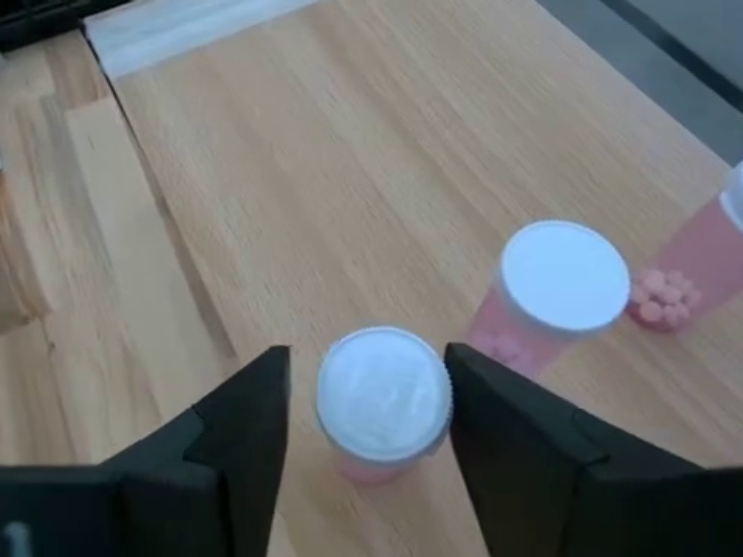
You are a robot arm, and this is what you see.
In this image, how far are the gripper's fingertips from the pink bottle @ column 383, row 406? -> 2 cm
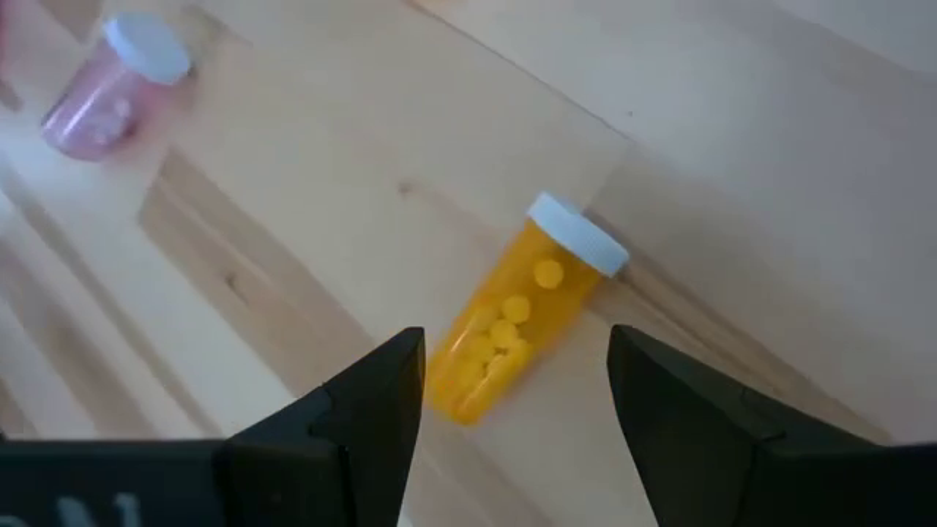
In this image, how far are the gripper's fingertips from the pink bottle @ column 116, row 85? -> 19 cm
